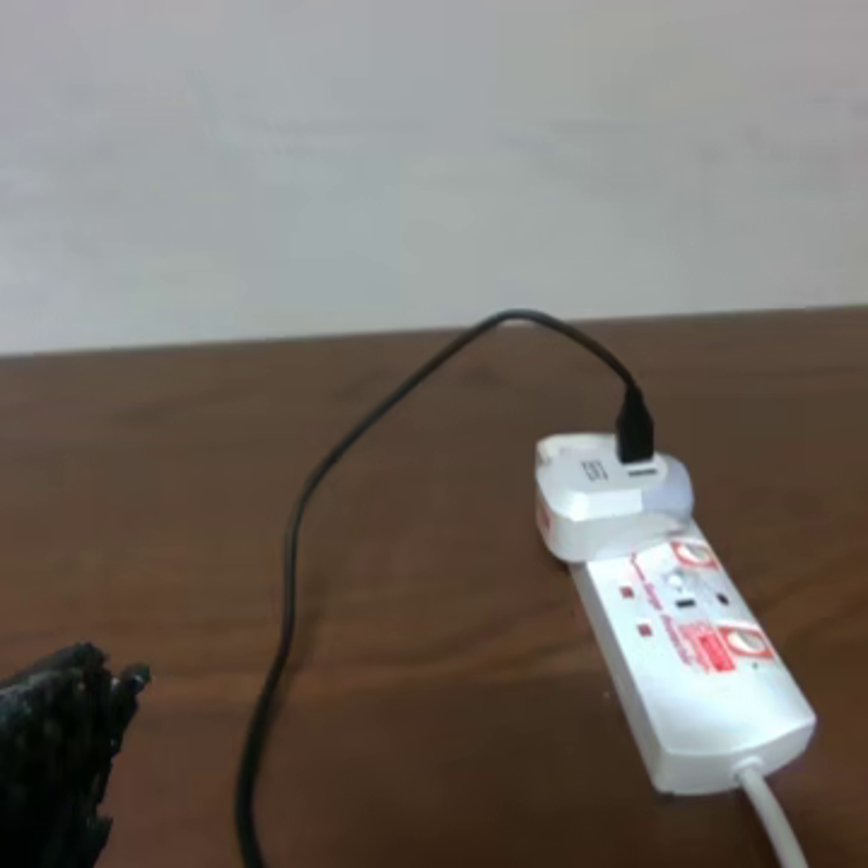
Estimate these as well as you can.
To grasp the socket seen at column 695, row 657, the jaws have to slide right.
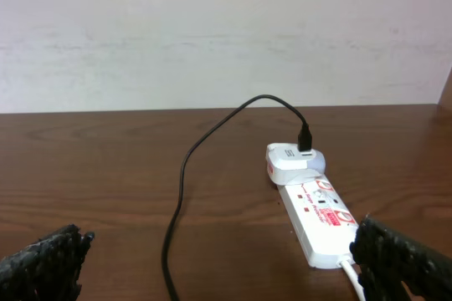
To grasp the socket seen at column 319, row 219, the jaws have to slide right.
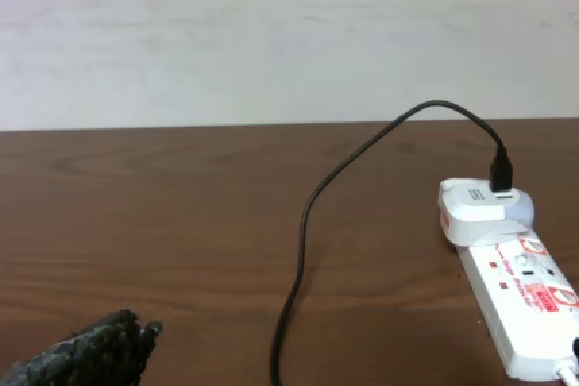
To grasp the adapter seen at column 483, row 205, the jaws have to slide right.
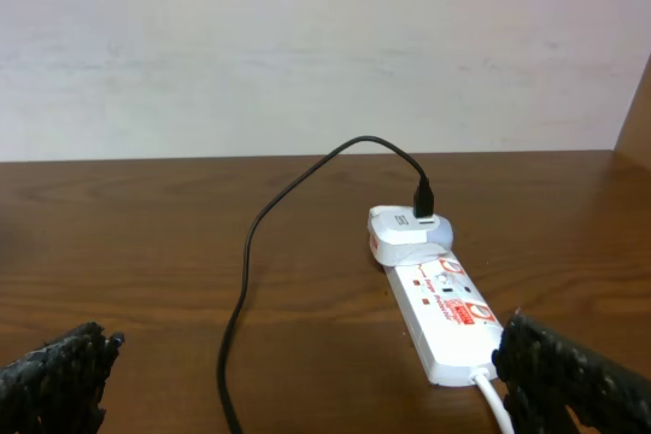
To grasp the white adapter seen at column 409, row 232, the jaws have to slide right.
